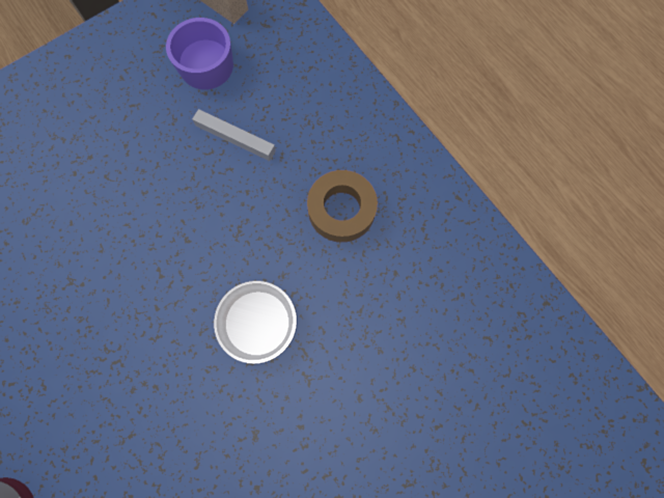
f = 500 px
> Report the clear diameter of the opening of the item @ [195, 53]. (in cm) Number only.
5
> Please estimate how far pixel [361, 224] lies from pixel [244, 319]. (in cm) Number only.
12
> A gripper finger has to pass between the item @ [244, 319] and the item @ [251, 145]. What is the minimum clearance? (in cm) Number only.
11
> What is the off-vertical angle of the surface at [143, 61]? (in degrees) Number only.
90
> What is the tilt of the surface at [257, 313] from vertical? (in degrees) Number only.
90
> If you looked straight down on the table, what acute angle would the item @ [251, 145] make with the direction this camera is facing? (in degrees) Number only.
64
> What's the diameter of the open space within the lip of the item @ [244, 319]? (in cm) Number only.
6
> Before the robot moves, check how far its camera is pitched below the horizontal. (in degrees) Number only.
75
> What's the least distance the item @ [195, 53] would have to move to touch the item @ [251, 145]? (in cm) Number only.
3
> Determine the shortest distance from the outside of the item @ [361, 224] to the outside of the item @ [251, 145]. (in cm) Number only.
5
